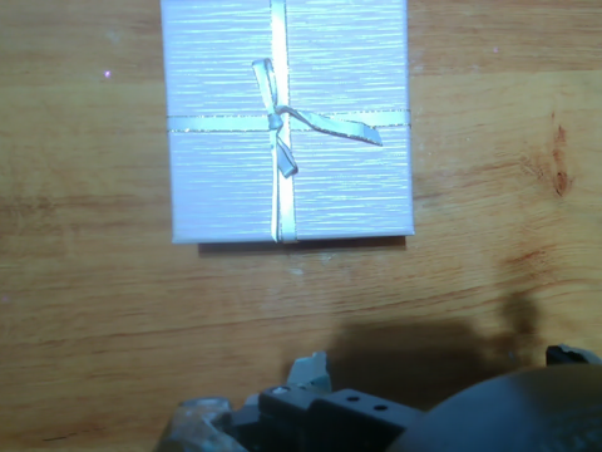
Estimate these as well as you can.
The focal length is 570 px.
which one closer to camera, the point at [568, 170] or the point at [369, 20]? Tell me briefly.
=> The point at [369, 20], it seems.
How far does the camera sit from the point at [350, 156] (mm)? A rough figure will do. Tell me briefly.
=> I'd estimate 348mm.
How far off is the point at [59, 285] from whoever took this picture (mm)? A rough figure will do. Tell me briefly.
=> The point at [59, 285] sits about 440mm away.
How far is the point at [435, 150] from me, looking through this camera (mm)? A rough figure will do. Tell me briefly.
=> Depth: 420mm.
